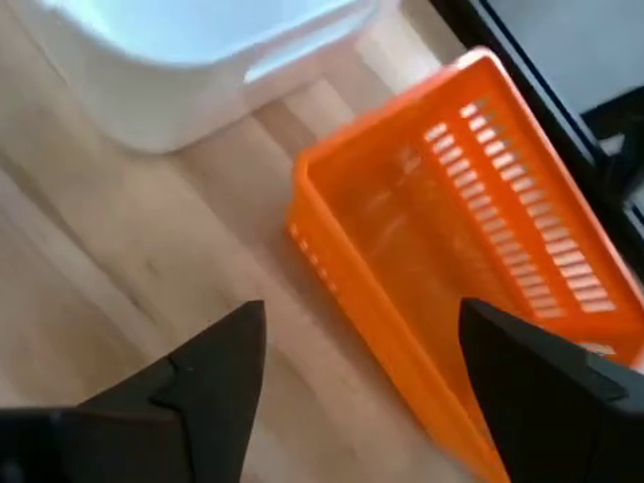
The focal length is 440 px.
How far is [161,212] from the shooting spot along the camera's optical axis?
171mm

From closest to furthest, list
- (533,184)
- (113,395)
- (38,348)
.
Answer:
(113,395) < (38,348) < (533,184)

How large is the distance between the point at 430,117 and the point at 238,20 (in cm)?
10.0

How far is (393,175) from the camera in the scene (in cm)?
21.9

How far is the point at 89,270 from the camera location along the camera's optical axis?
0.515ft

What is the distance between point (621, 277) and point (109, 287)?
0.217 m

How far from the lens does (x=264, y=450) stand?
171 millimetres

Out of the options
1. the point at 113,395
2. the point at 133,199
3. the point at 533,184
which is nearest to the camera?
the point at 113,395

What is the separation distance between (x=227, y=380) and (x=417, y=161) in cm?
17.9

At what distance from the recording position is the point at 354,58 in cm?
22.3

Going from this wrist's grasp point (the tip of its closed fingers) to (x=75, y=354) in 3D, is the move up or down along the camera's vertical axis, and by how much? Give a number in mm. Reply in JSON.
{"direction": "down", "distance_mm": 21}

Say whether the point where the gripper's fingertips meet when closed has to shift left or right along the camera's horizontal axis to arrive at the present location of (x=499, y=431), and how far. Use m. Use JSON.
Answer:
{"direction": "right", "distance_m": 0.024}

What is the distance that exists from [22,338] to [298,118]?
0.140 metres

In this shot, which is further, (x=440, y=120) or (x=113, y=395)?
(x=440, y=120)

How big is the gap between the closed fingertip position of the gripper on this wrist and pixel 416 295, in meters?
0.110

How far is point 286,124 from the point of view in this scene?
0.200 meters

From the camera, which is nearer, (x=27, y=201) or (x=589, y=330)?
(x=27, y=201)

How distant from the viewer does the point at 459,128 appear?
0.208 m

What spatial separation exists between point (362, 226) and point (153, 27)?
0.125 metres

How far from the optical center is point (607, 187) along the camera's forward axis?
27.2 centimetres

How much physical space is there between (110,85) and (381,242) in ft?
0.441

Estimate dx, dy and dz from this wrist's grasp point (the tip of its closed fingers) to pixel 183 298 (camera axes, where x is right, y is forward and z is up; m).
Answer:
(-0.065, 0.060, -0.004)

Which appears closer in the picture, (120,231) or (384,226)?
(120,231)

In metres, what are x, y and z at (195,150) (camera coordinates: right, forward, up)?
(-0.053, 0.181, 0.038)

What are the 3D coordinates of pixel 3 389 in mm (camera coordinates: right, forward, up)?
(-104, 141, -48)

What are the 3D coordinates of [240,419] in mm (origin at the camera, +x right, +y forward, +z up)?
(-16, 83, -34)

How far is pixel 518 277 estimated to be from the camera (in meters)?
0.231
